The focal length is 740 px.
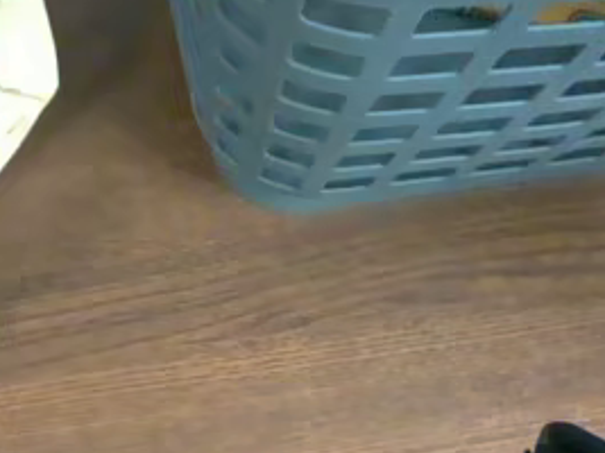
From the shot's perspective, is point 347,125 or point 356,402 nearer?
point 347,125

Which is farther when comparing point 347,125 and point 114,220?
point 114,220

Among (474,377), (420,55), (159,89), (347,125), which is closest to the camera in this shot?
(420,55)

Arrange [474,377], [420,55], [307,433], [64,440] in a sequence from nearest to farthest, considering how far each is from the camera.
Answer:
[420,55] < [64,440] < [307,433] < [474,377]

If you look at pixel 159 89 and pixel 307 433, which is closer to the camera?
pixel 307 433

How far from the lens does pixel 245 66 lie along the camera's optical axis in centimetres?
25.2

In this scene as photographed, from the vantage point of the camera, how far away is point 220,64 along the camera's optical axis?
26.0 cm

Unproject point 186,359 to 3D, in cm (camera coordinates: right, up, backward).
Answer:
(-5.2, -5.9, -32.3)

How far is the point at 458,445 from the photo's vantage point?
33.4cm

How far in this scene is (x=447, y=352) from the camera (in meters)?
0.351

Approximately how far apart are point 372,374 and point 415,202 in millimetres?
92

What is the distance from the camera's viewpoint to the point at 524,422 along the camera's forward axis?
344 mm

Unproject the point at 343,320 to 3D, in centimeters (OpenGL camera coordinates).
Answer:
(1.7, -4.3, -34.7)

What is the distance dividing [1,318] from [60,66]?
0.467ft

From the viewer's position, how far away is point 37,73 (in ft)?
1.007

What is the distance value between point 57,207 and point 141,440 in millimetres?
117

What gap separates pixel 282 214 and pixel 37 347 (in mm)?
132

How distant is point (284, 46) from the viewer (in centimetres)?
22.4

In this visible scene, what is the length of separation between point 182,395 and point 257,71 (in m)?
0.148

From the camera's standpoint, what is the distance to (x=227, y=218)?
357 mm

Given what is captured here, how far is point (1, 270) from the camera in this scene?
32.1 centimetres

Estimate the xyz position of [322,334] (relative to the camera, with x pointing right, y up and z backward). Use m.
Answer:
(0.008, -0.049, -0.342)
